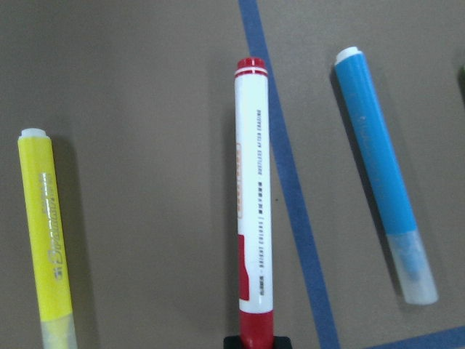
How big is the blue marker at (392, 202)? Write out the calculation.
Actual size ≈ 13.3 cm
Opposite edges: (346, 49), (423, 304)
Size in the image = √((423 - 346)² + (304 - 49)²) = 266 px
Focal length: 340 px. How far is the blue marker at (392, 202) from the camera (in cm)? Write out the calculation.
Depth = focal length × actual size / size in the image = 340 × 13.3 / 266 = 17.0 cm
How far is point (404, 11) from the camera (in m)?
0.186
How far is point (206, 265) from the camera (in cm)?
17.8
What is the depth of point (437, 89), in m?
0.182
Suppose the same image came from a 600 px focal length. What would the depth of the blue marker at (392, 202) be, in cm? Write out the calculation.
Depth = focal length × actual size / size in the image = 600 × 13.3 / 266 = 30.0 cm
